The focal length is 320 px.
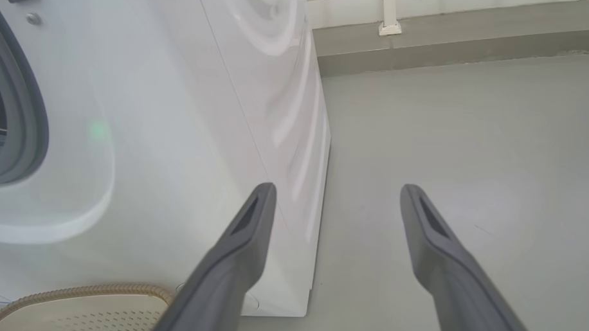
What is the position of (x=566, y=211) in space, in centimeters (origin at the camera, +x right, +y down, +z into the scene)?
(46.4, 7.8, 48.5)

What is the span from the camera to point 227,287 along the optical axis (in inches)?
2.83

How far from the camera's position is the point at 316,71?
0.637 meters

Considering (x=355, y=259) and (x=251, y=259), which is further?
(x=355, y=259)

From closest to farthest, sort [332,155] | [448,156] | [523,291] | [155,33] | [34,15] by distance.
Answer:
[155,33]
[34,15]
[523,291]
[448,156]
[332,155]

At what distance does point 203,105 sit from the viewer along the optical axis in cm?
22.7

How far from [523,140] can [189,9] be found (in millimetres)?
702

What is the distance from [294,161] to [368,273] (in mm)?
226

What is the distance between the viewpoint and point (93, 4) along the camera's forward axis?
0.186 meters

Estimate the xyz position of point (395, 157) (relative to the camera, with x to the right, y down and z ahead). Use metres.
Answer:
(0.224, -0.019, 0.684)

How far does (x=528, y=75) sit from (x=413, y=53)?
1.078 ft

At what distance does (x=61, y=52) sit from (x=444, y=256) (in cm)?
27.3

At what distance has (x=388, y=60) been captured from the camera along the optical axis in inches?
38.08

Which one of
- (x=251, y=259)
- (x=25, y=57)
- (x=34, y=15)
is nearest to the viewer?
(x=251, y=259)

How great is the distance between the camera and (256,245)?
85mm

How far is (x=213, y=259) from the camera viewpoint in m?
0.078

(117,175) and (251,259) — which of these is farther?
(117,175)

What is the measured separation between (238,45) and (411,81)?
75.6 cm

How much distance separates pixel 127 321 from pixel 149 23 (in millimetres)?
428

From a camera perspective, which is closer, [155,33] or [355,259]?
[155,33]

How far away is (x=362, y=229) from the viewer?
563 mm

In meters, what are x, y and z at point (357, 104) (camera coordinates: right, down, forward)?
(0.176, -0.173, 0.880)

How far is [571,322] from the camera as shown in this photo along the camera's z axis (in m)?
0.369
